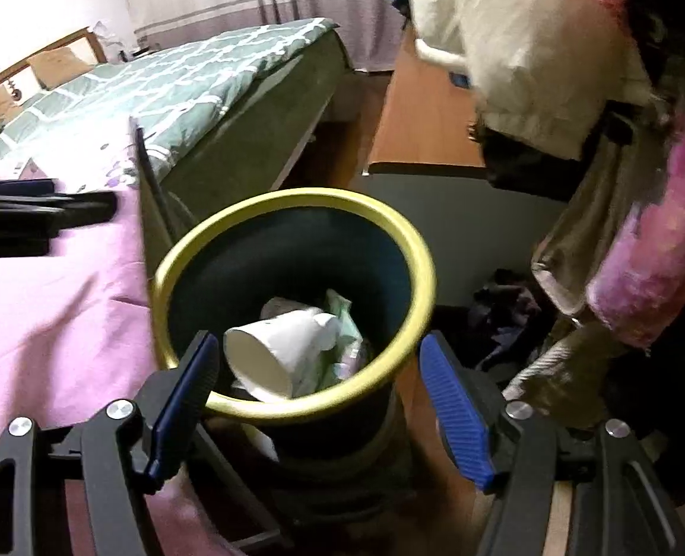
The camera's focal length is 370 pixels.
Question: Point to the green patterned cover, then give the depth in inches.
Answer: (180, 89), 43.8 inches

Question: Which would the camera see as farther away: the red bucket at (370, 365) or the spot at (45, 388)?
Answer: Can't see any red bucket

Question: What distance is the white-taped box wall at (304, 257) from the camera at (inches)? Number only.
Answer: Not in the image

